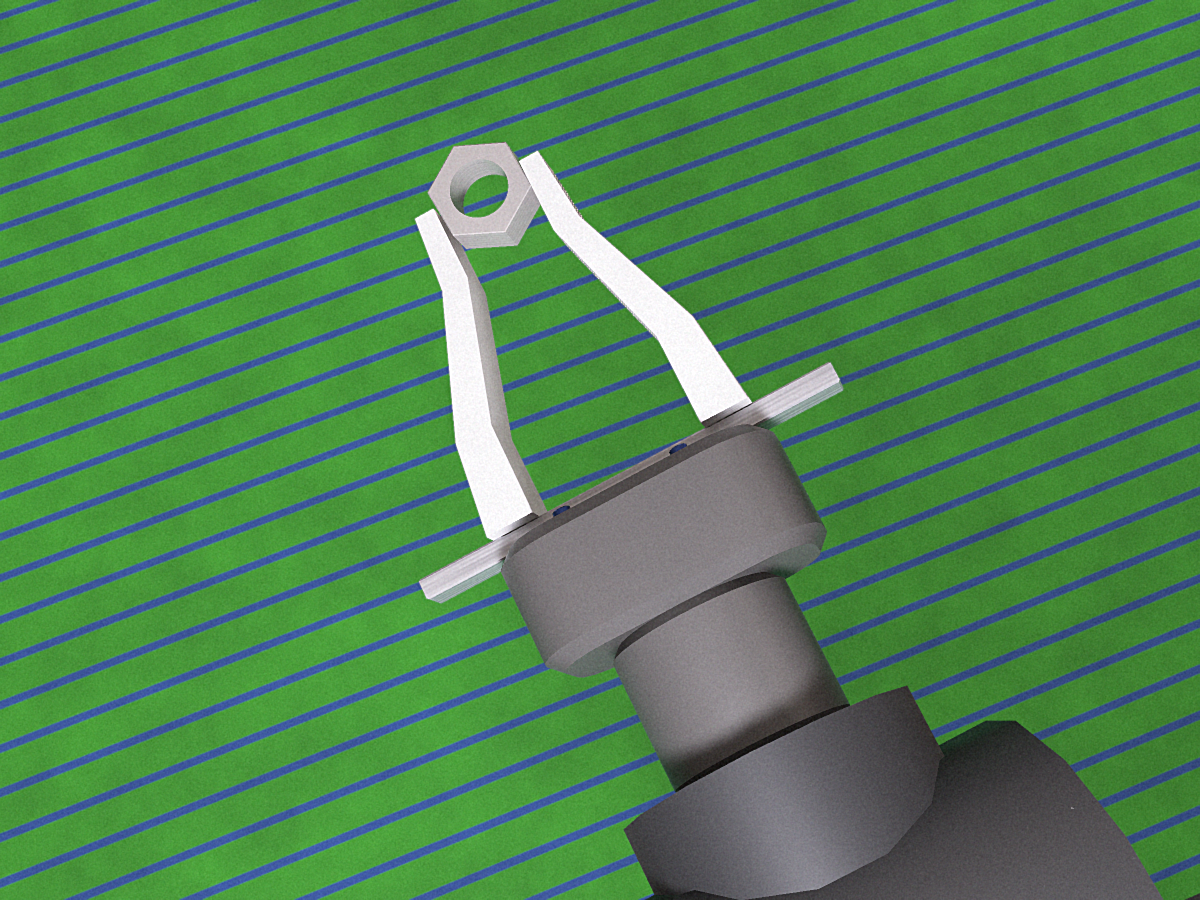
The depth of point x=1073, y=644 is 1.5 m.
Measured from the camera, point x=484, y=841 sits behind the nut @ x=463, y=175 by 0.9 m.
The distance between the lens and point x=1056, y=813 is 0.5 m.
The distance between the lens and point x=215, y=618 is 1.5 m.
